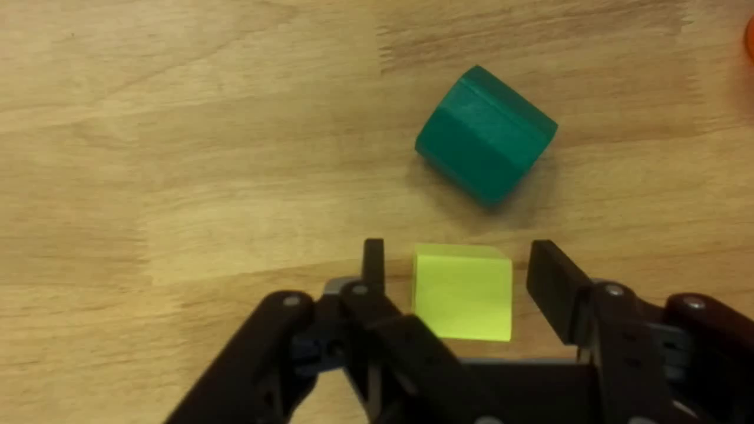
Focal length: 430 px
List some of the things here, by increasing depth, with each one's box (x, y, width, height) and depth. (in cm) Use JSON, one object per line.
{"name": "green hexagonal block", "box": [415, 66, 143, 141], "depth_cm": 14.7}
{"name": "yellow cube", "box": [412, 244, 100, 97], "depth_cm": 15.2}

